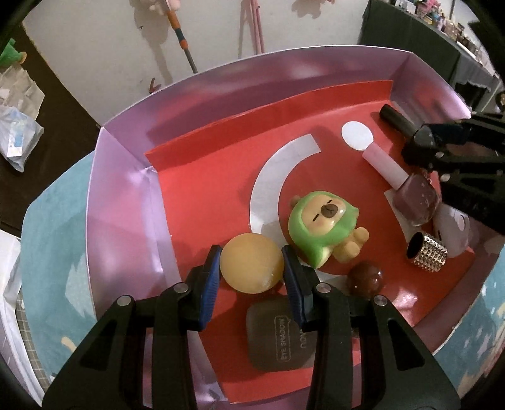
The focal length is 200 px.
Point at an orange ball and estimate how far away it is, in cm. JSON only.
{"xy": [252, 268], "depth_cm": 10.7}
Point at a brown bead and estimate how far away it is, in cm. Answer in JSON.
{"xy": [366, 279], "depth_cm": 9.2}
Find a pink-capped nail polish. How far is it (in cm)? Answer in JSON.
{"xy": [404, 186], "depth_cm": 11.1}
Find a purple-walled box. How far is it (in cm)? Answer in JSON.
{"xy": [126, 202], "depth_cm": 11.7}
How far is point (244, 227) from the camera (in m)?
0.137
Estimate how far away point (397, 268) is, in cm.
11.0
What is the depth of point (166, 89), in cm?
10.8
